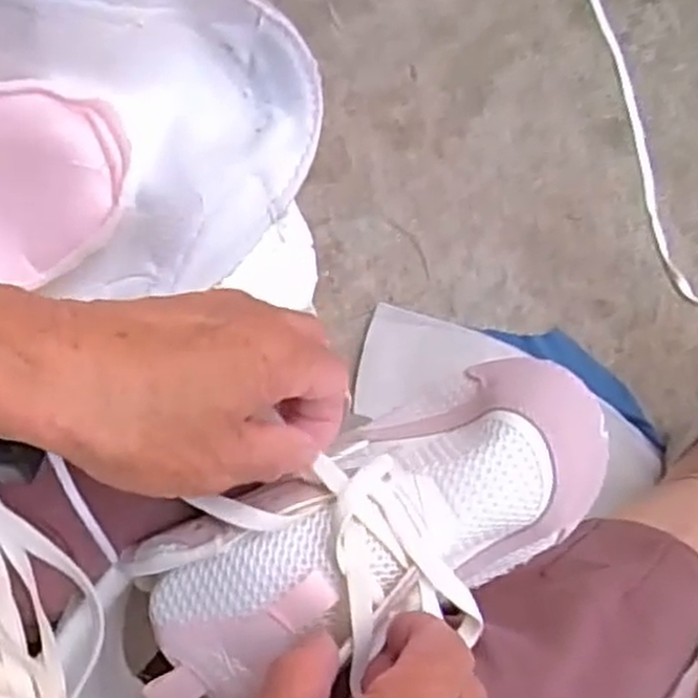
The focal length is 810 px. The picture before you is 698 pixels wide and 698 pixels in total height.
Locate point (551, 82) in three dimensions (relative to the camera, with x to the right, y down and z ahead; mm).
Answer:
(202, -266, 819)

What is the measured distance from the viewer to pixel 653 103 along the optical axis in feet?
2.67

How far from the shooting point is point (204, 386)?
0.24 metres

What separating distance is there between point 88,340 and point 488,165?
62.2 cm

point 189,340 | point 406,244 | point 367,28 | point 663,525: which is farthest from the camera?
point 367,28

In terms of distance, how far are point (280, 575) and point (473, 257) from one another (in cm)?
51.3

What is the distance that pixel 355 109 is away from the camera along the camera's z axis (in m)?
0.80

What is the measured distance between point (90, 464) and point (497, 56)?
715 millimetres

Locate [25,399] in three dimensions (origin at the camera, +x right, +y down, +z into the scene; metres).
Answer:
(-0.087, 0.014, 0.216)

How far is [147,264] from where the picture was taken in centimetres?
31.7

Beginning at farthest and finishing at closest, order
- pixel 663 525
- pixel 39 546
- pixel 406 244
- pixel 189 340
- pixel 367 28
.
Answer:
pixel 367 28, pixel 406 244, pixel 663 525, pixel 39 546, pixel 189 340

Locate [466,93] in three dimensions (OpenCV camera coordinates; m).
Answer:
(0.116, -0.252, 0.809)

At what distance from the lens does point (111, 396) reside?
0.739 feet

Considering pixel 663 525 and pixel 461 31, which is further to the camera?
pixel 461 31

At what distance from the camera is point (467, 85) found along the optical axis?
81.0 cm

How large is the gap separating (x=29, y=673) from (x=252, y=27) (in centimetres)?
26.0

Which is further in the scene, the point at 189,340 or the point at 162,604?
the point at 162,604

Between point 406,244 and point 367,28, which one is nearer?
point 406,244

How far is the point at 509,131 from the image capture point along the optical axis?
0.80m

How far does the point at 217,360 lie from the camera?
0.24 metres

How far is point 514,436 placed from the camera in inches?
12.44

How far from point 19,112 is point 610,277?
22.62 inches

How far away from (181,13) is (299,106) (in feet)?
0.18
